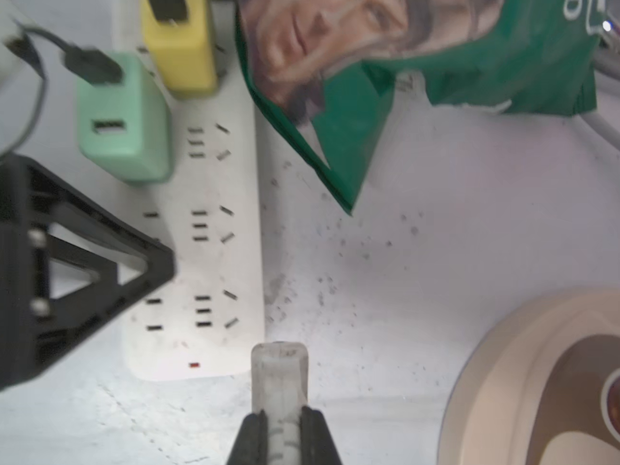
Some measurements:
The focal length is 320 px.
Compare the depth of pixel (295, 429) and pixel (566, 278). Which is farther? Reply in plain English. Looks like pixel (566, 278).
Q: distance between pixel (566, 5) and pixel (566, 278)? (in mm) Reply in plain English. Straight line: 153 millimetres.
Distance of pixel (341, 127) from the lens? (in mm) Reply in plain English. 142 millimetres, roughly.
Estimate the distance between the camera and pixel (273, 73). (in mm) Reply in plain English. Estimated at 142 millimetres.
Which lies at the greater depth: pixel (614, 95) or pixel (566, 5)? Reply in plain English. Farther: pixel (614, 95)
